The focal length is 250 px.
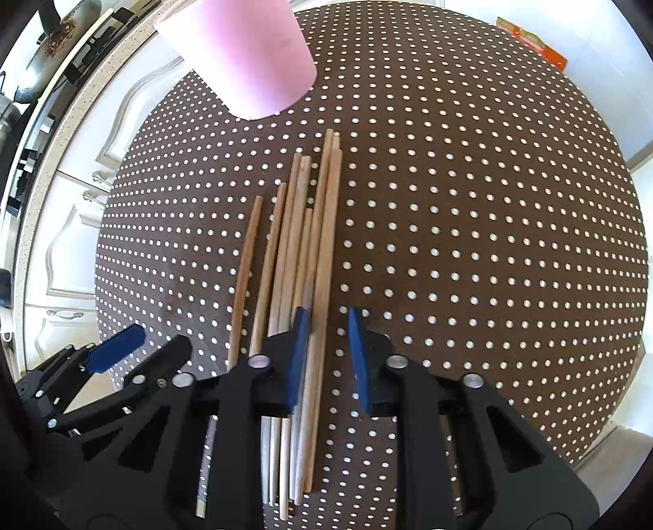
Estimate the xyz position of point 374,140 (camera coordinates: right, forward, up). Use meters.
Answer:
(0.031, 0.156, 0.077)

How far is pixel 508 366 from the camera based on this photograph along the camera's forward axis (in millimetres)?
113

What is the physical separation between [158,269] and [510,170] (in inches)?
11.29

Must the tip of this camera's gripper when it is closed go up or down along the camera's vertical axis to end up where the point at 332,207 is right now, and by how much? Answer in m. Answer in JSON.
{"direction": "up", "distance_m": 0.064}

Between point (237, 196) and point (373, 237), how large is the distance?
0.338 feet

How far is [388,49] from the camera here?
16.9 centimetres

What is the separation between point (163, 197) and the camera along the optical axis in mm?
197

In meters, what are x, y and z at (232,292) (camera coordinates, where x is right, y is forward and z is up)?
(-0.066, 0.164, -0.027)

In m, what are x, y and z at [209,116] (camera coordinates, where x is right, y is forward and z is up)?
(-0.118, 0.203, 0.137)

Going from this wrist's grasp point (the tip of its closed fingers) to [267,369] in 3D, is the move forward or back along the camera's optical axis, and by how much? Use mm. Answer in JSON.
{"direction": "back", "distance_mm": 57}

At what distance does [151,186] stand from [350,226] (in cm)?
21.0

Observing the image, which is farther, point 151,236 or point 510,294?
point 151,236

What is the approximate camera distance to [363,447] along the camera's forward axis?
125 mm

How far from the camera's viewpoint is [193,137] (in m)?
0.202

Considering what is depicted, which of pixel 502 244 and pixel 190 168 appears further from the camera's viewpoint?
pixel 190 168

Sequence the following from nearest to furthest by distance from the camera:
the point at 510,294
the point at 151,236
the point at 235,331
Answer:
1. the point at 510,294
2. the point at 235,331
3. the point at 151,236

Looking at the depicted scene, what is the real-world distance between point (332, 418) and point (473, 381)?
10.3 centimetres

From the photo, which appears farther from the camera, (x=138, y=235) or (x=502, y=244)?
(x=138, y=235)

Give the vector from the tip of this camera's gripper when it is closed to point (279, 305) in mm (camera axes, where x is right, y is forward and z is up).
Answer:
(-31, 21, 5)

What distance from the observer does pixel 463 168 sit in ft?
0.458

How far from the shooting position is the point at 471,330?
0.124m

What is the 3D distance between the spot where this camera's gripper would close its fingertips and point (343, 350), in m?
0.024

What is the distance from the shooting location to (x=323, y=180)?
0.154 meters

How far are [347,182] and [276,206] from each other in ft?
0.161

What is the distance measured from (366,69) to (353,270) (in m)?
0.169

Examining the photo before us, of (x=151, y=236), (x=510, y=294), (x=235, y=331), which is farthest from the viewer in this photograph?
(x=151, y=236)

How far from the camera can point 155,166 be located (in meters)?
0.211
